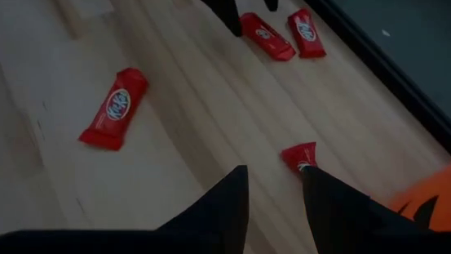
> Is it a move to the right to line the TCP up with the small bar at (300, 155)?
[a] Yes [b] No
a
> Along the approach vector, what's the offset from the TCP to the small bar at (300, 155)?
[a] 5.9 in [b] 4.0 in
a
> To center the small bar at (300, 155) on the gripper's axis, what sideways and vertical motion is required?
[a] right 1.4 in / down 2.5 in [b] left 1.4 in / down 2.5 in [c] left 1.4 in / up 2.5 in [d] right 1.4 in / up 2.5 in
a
